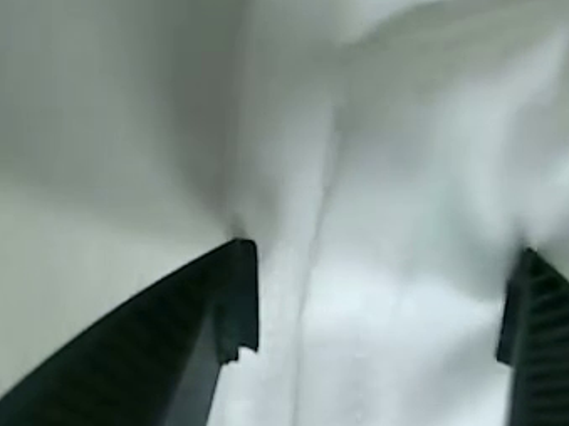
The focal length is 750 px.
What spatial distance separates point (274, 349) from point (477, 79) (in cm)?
6.2

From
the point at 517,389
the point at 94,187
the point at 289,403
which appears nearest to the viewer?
the point at 517,389

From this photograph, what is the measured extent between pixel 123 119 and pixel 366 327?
0.06m

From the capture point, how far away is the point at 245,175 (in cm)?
12.1

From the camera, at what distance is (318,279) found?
131mm

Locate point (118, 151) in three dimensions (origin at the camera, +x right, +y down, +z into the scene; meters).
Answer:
(-0.026, -0.010, 0.119)

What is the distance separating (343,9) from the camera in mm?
106

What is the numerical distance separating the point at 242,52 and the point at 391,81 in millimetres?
23

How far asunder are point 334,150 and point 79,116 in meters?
0.04

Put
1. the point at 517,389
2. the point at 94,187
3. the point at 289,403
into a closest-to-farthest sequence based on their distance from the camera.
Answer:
the point at 517,389
the point at 94,187
the point at 289,403

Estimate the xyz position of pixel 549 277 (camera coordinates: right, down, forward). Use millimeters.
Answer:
(42, 10, 119)

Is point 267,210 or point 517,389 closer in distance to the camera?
point 517,389

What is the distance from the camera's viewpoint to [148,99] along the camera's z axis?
0.11 metres

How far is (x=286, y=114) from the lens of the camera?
11.6 centimetres

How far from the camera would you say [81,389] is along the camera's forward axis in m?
0.10

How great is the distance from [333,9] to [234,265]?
0.146 ft

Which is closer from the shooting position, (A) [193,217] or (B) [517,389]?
(B) [517,389]

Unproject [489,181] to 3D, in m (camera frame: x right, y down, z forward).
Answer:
(0.032, -0.005, 0.119)

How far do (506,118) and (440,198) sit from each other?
17 millimetres

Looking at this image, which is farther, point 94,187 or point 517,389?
point 94,187

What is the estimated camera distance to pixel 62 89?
0.373 feet

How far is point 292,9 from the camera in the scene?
106 mm

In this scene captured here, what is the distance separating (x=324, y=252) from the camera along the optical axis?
0.13 meters
